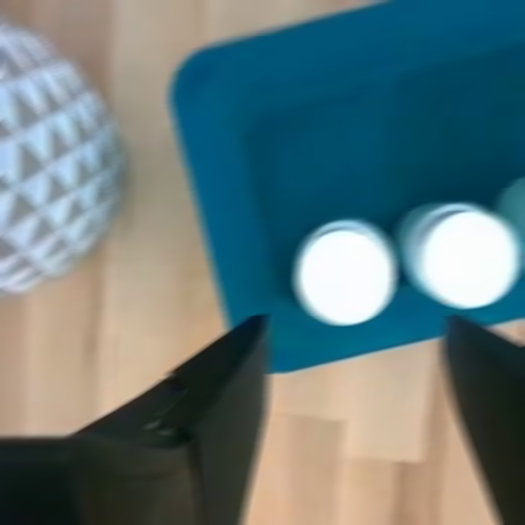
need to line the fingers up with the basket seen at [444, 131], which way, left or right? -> Right
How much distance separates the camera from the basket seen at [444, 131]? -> 237 millimetres
